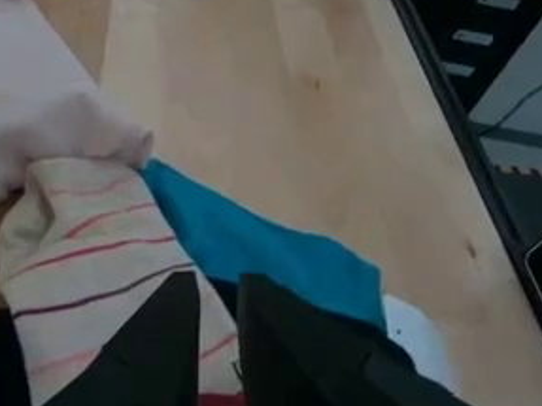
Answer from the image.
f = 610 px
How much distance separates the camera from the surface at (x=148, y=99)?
about 14.6 in
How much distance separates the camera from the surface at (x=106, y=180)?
about 10.6 in
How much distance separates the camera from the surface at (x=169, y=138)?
about 13.9 in
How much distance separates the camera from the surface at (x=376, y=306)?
about 12.2 in
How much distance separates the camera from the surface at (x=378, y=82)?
about 18.5 in
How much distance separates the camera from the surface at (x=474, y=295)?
about 13.8 in
